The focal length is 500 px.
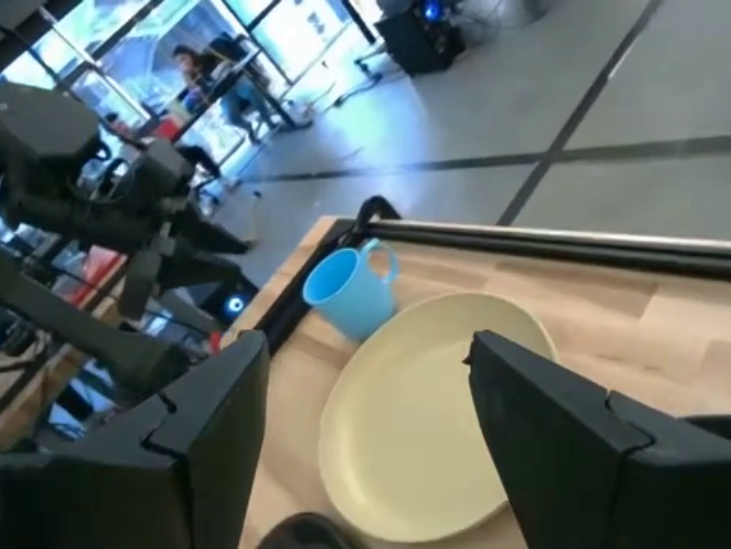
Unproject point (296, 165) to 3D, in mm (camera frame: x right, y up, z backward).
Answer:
(-569, 885, -4009)

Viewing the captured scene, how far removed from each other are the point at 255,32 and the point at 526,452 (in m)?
5.112

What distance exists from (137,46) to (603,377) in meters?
4.780

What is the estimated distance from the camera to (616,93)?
216.8 cm

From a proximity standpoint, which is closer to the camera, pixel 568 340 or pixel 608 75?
pixel 568 340

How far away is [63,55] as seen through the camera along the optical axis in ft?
12.935

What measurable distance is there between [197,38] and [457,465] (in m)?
4.799

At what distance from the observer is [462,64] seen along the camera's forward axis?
3.333 metres

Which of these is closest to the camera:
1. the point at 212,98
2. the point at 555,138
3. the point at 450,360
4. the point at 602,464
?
the point at 602,464

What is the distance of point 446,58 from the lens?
3.413 meters

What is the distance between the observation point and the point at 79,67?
4010mm

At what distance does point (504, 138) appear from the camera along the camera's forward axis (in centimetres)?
245.1

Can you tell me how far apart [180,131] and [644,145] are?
371.8 centimetres

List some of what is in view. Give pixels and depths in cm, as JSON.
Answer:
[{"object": "cup", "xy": [352, 290], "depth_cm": 59.0}, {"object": "plate", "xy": [436, 412], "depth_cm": 50.7}]

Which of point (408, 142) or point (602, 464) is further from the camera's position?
point (408, 142)

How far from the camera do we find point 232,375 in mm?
82

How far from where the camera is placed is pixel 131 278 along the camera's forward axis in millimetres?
376

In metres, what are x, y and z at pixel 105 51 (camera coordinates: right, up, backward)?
(-2.208, 1.897, -4.049)
